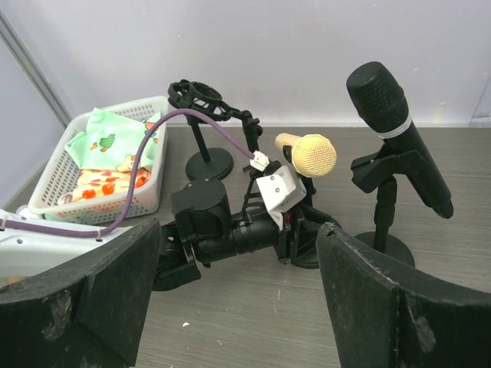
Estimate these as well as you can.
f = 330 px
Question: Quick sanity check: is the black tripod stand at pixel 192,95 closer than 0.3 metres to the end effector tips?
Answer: no

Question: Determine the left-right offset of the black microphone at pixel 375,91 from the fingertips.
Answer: 0.122 metres right, approximately.

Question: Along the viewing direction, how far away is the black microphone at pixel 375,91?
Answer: It's 0.297 metres away.

